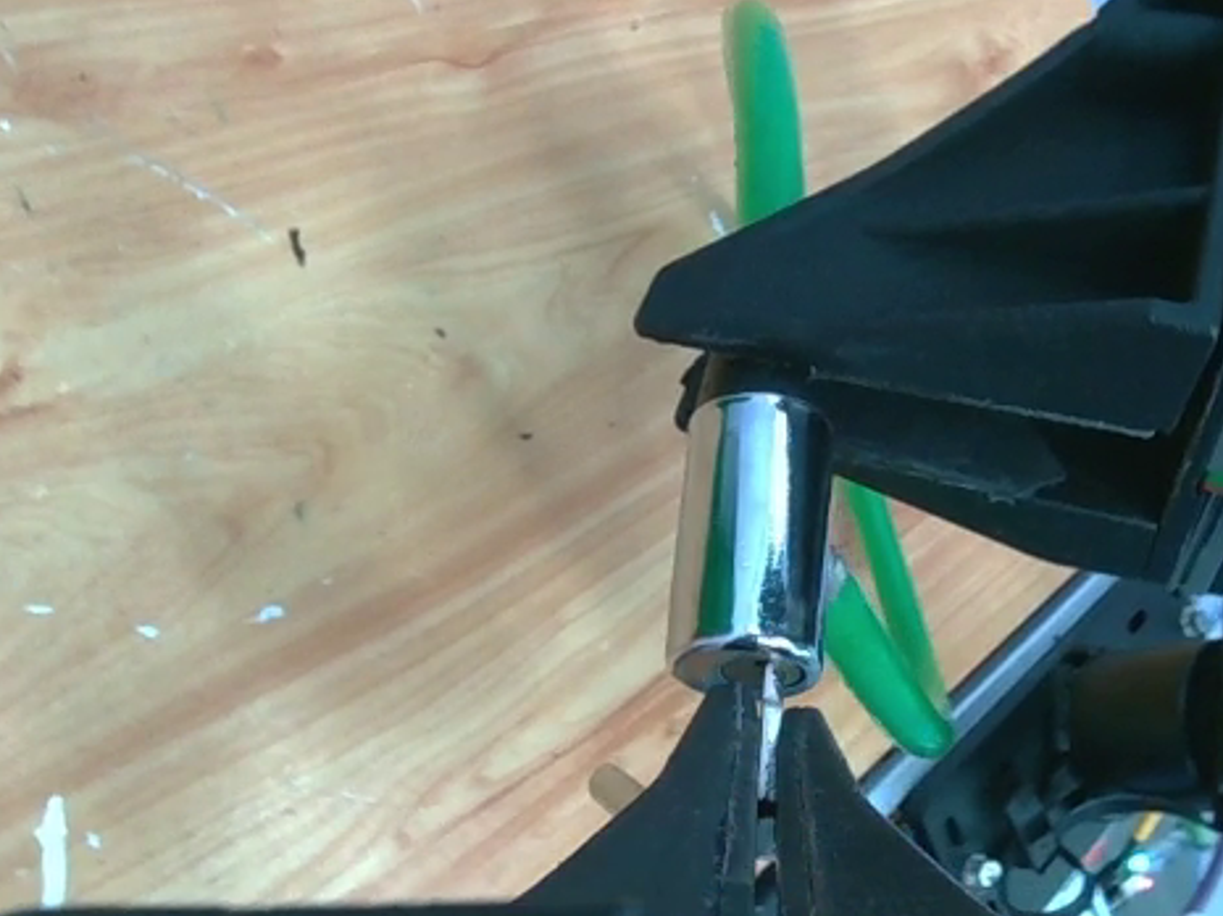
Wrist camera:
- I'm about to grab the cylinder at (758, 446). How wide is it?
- 20 mm
